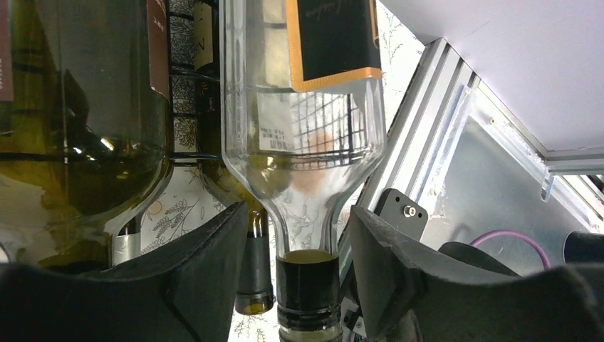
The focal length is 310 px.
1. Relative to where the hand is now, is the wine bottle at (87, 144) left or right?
Left.
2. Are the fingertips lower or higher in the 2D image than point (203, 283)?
Higher.
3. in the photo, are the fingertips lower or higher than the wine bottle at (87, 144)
Lower.
